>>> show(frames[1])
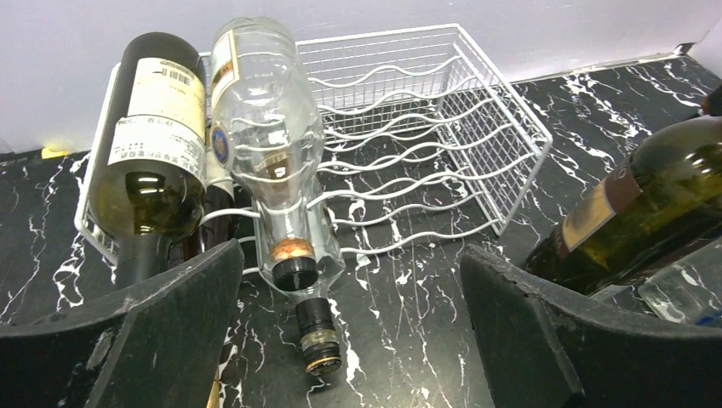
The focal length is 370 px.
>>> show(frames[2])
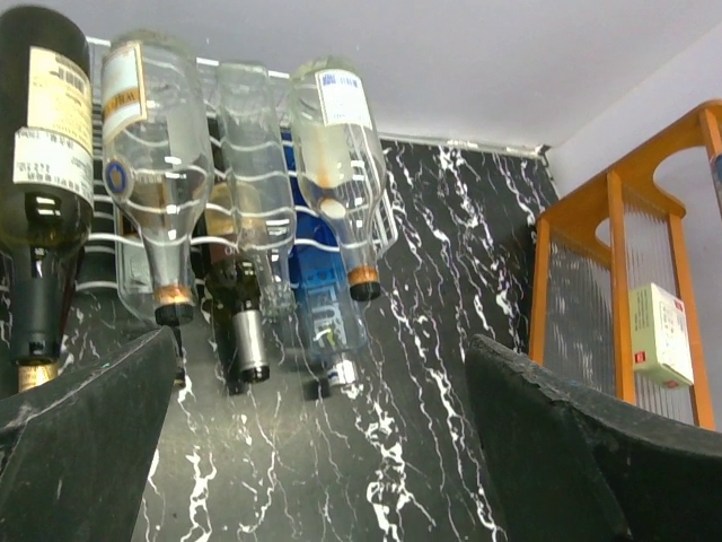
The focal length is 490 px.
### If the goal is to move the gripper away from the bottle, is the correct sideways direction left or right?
right

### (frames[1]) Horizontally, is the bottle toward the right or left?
right

